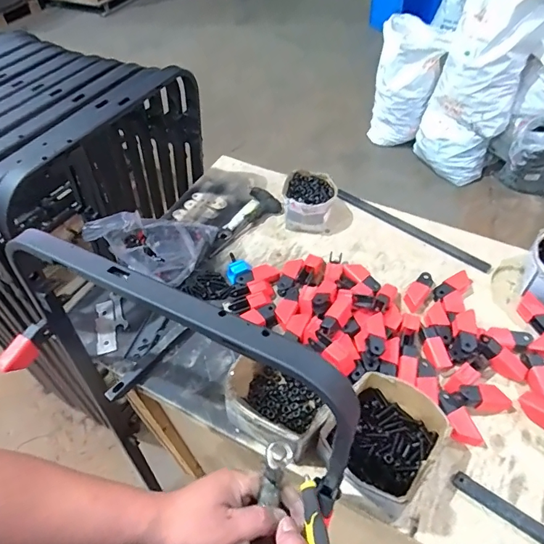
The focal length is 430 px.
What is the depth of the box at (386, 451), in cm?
61.1
